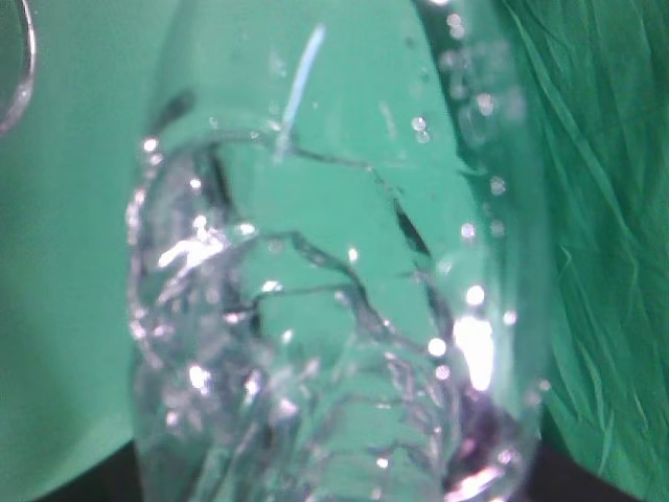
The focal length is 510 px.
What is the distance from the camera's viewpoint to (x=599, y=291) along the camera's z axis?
375 millimetres

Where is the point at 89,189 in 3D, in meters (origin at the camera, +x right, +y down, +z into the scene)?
(-0.095, -0.016, 0.199)

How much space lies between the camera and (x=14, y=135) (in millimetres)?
184

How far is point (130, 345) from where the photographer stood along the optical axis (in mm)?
197

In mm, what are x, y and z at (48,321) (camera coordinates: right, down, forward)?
(-99, 31, 178)

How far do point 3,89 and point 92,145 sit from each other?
0.112ft

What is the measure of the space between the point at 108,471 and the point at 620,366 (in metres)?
0.39

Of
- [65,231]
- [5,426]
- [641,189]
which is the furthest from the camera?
[641,189]

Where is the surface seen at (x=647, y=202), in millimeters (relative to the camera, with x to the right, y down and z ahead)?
(211, -20, 351)

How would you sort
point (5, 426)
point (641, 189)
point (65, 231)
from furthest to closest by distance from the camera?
1. point (641, 189)
2. point (65, 231)
3. point (5, 426)

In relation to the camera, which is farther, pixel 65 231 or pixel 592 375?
pixel 592 375

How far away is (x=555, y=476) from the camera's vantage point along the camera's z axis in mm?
70

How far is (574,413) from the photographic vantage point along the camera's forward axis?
0.39 meters

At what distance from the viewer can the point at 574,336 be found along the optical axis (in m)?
0.39

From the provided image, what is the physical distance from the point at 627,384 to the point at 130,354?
339 mm

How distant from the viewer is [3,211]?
0.576ft

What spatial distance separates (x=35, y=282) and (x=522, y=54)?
35.8cm

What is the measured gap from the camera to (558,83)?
37.7 centimetres

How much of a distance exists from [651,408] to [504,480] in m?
0.36

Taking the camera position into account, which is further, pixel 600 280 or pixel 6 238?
pixel 600 280

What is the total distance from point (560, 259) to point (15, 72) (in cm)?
35.8

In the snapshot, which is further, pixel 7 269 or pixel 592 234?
pixel 592 234

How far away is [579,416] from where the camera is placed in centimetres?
38.8
